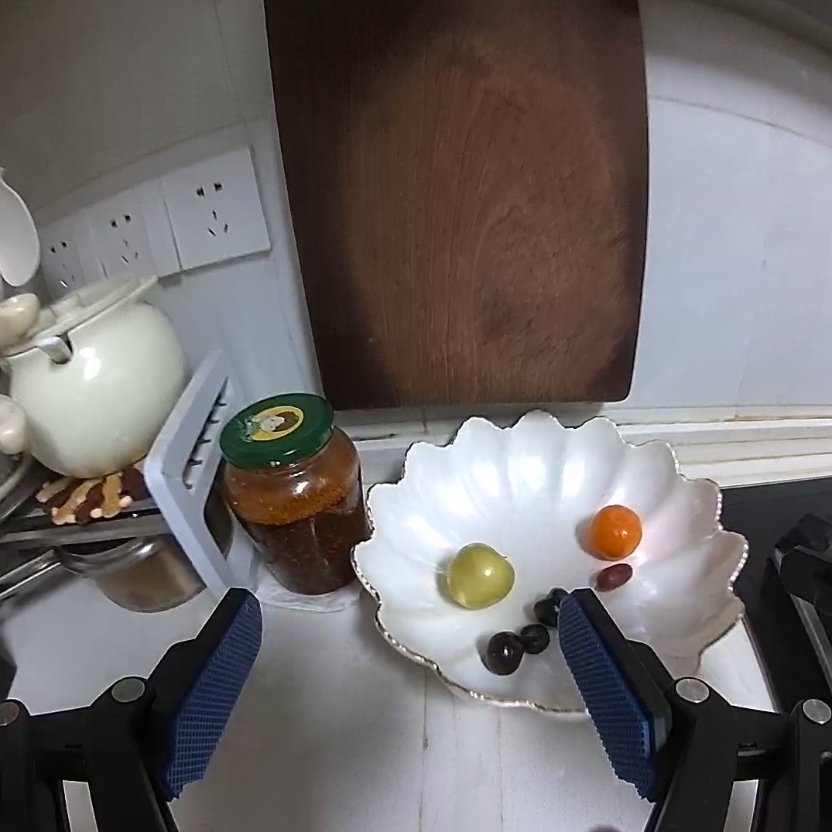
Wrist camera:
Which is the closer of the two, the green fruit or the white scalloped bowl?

The green fruit.

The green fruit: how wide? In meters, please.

0.045 m.

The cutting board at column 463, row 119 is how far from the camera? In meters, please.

0.257 m.

